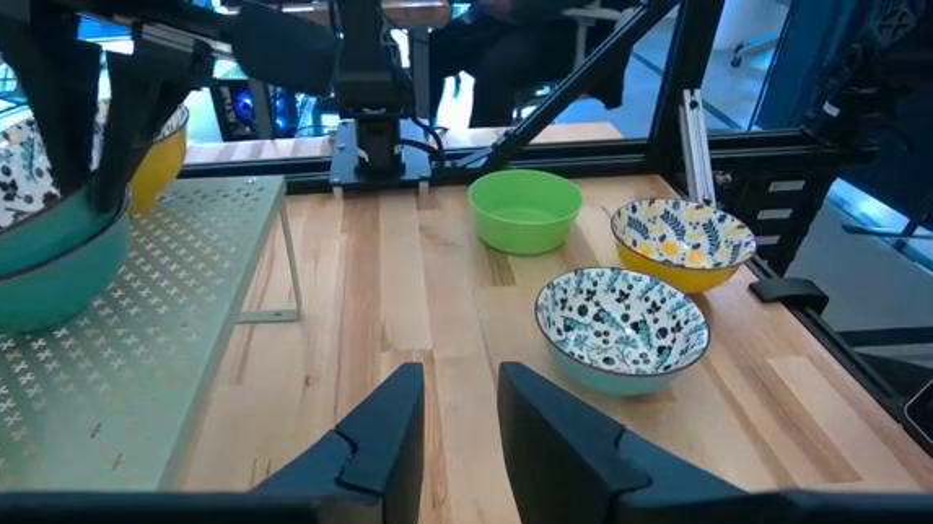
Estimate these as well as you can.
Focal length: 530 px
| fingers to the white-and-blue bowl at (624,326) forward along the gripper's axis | 303 millimeters |
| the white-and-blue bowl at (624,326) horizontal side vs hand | right |
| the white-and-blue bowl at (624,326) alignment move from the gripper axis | right 160 millimeters and down 114 millimeters |
